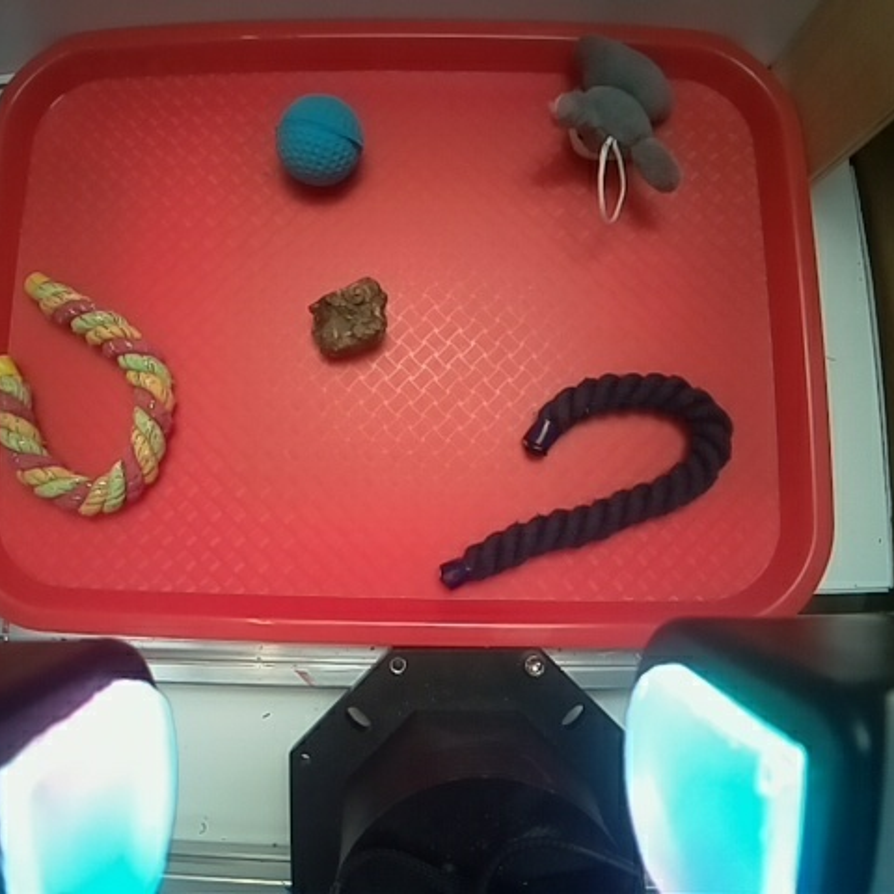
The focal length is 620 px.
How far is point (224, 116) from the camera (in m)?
0.315
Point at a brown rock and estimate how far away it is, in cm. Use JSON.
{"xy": [349, 315], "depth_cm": 28.8}
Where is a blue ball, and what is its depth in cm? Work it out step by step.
Location: (321, 140)
Edges: (319, 95), (319, 187)
Apparent span = 187 - 95 = 92 px
Physical span: about 4.2 cm
Depth = focal length * physical span / apparent span = 620 * 4.2 / 92 = 28.3 cm
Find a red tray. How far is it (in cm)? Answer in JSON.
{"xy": [375, 542], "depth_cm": 29.5}
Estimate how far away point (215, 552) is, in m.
0.295
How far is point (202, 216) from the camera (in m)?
0.310
